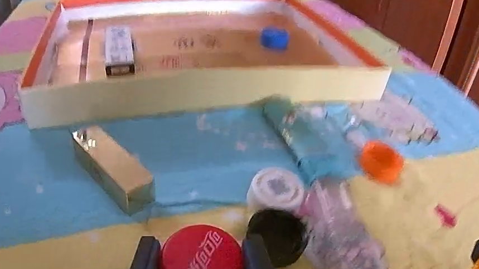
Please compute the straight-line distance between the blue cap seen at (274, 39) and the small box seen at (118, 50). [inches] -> 6.1in
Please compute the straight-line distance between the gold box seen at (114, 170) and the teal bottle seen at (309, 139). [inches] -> 5.1in
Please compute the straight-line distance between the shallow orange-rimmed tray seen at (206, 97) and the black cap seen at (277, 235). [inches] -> 4.7in
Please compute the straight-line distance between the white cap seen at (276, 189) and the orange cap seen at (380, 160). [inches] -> 3.5in
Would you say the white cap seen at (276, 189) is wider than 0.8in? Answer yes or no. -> yes
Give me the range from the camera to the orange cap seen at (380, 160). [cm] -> 21.0cm
